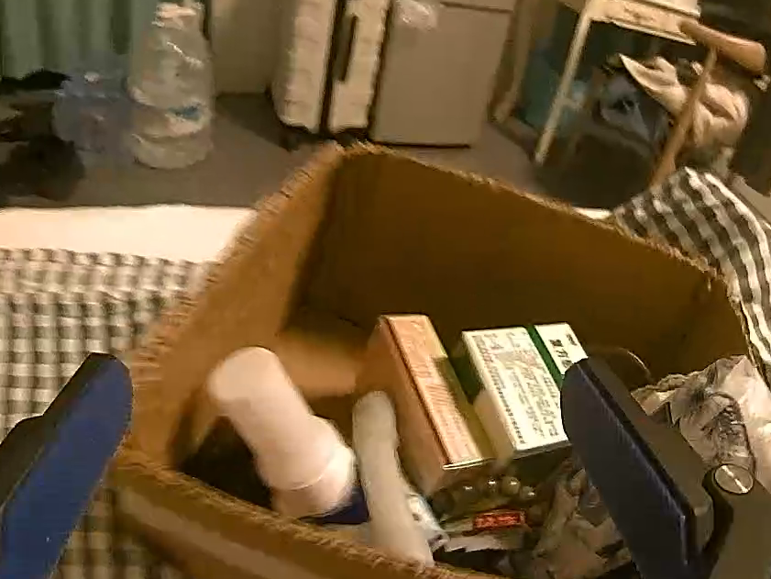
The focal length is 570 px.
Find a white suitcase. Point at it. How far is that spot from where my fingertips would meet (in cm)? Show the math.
Where the fingertips would meet: at (344, 353), depth ≈ 13.1 cm
White suitcase: at (323, 87), depth ≈ 169.5 cm
Forward = object depth − fingertip depth = 169.5 − 13.1 = 156.4 cm
Right of the fingertips ≈ -6.8 cm
Down from the fingertips ≈ -39.4 cm
Straight-line distance = √(forward² + right² + down²) = √(156.4² + (-6.8)² + (-39.4)²) = 161.4 cm
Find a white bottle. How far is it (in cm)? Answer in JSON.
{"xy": [170, 83], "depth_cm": 143.0}
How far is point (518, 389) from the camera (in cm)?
27.4
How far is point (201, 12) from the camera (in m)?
1.865
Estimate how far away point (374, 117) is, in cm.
180.2
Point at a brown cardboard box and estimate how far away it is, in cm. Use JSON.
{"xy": [368, 232], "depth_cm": 36.1}
